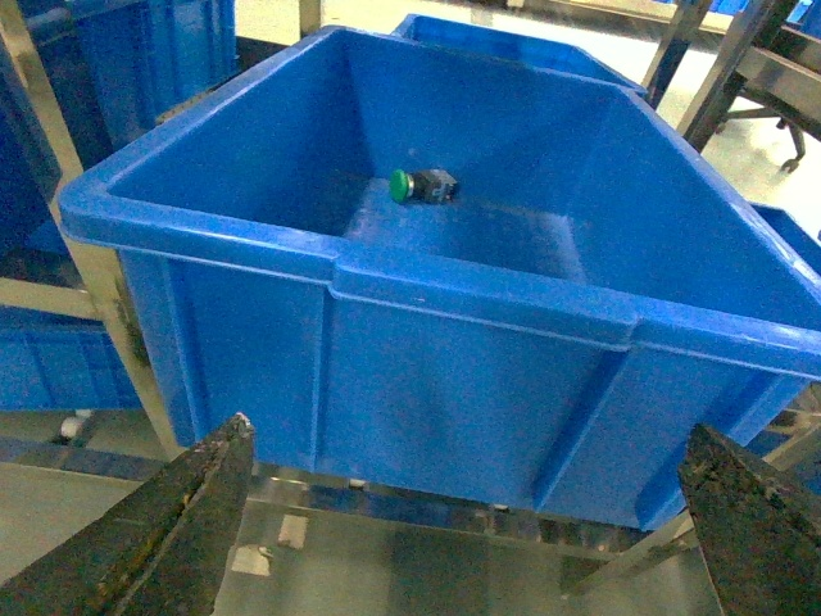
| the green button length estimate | 3.3 in |
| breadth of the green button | 1.6 in |
